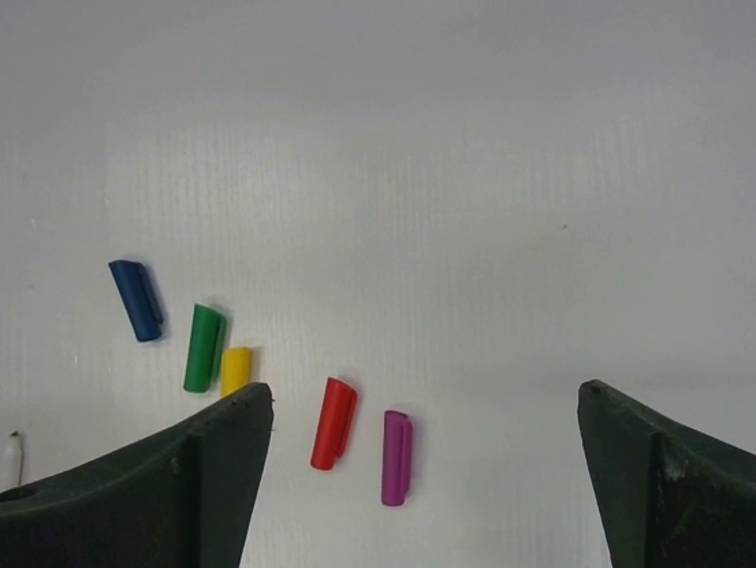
Quick one, camera's view: which side of the yellow cap @ x=237, y=356 is closer to the gripper, left or right?
right
Switching this landscape shot to portrait by rotating it 90 degrees to the right, is the purple cap @ x=398, y=424 above or below the yellow cap @ x=237, y=356?
below
